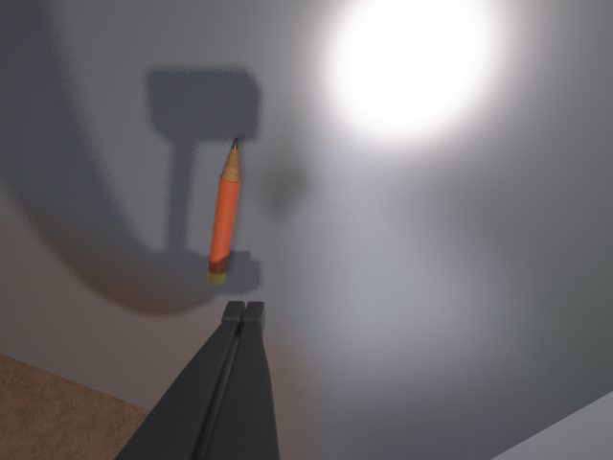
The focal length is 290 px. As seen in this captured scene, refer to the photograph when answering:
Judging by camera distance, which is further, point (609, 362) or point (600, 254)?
point (609, 362)

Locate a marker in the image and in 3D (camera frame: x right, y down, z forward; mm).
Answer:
(224,218), at (-58, -8, 205)

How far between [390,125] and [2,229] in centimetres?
30.6

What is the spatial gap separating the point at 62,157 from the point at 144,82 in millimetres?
84

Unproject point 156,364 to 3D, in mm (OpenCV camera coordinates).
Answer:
(-152, 136, 295)

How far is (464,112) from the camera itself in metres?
0.184

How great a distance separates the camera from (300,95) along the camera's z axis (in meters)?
0.182

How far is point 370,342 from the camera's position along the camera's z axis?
27.3 centimetres

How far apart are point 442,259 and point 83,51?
0.280m

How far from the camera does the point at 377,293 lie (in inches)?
9.77

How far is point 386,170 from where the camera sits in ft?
0.660

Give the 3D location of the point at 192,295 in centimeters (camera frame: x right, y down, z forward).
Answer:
(-10.0, 5.7, 25.5)

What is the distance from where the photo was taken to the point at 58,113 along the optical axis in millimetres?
191

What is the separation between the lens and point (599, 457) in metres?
1.741

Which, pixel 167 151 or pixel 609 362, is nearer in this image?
pixel 167 151

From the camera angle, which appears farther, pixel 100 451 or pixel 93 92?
pixel 100 451

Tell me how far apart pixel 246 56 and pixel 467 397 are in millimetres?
369

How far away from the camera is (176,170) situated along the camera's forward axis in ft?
0.674
